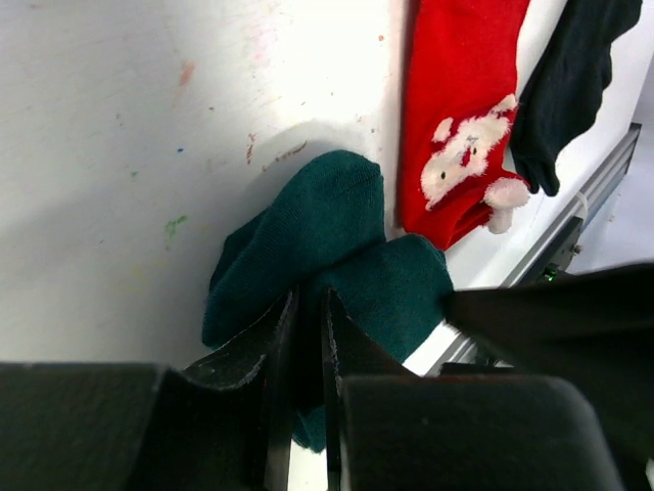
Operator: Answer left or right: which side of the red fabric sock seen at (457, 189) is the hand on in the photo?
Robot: Left
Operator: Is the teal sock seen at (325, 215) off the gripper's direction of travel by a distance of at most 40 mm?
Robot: Yes
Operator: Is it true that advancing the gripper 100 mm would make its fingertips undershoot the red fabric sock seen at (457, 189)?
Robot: No
